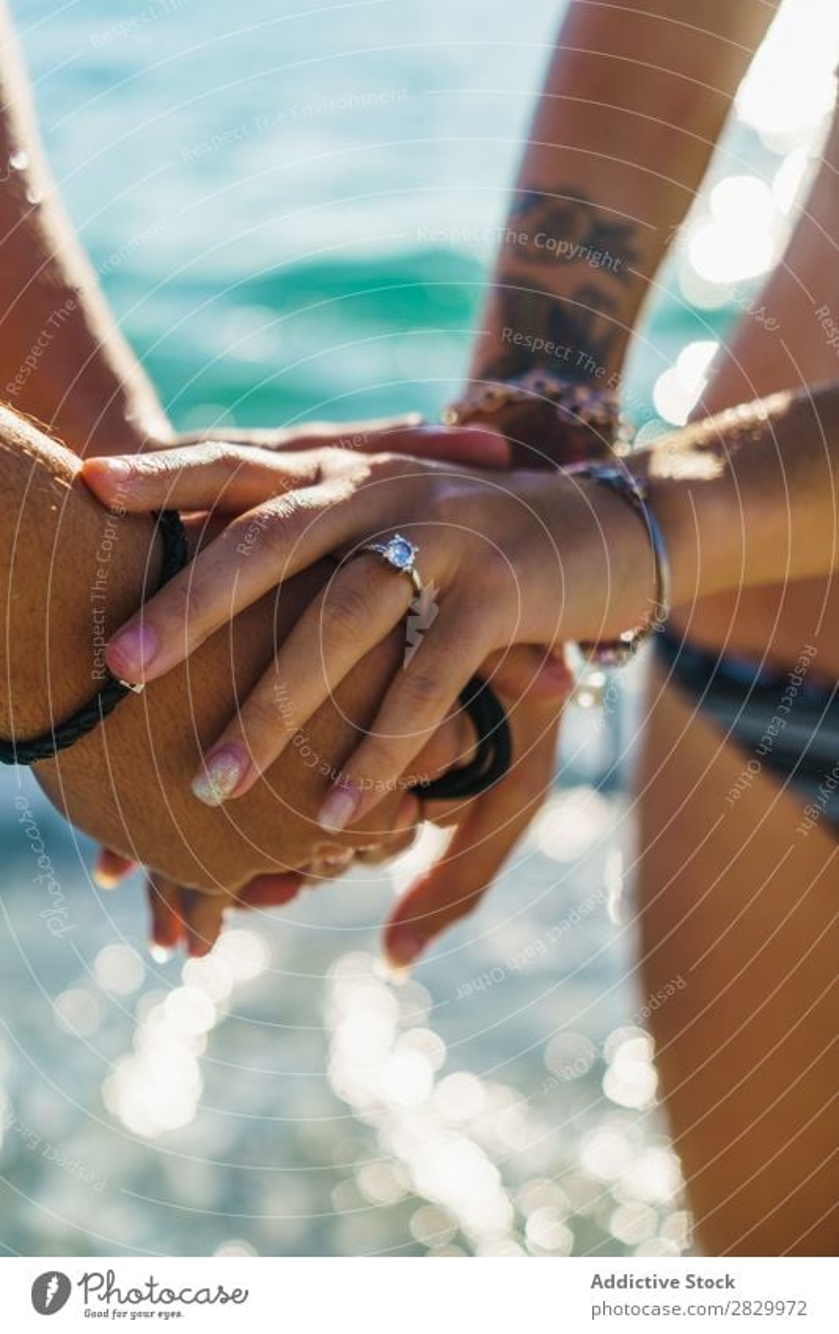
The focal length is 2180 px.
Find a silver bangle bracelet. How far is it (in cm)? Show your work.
Location: (659, 561)
Opposite edges: (627, 470), (633, 656)
Size in the image = sqrt((633 - 627)^2 + (656 - 470)^2) = 186 px
True size: about 5.8 cm
Distance from the camera = focal length * true size / size in the image = 2180 * 5.8 / 186 = 68.0 cm
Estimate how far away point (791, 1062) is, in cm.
73.4
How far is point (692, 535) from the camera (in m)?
0.67
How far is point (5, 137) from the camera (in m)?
0.70
